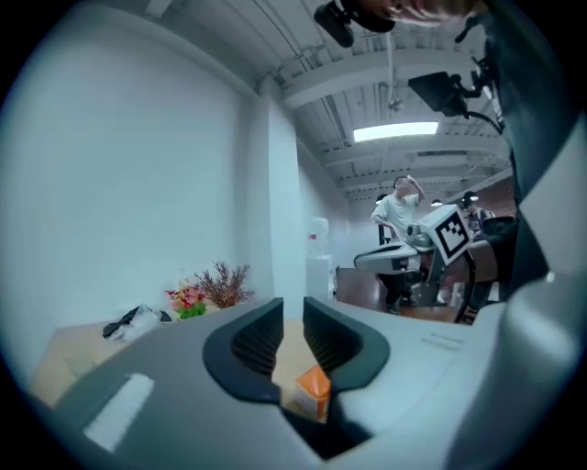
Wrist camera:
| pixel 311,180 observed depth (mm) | 2472 |
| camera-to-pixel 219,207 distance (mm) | 914 |
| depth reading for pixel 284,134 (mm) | 1263 |
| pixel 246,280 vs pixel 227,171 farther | pixel 246,280 |
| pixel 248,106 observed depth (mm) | 1087 |
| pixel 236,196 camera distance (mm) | 1045 |
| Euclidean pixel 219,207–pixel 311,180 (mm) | 1944 |
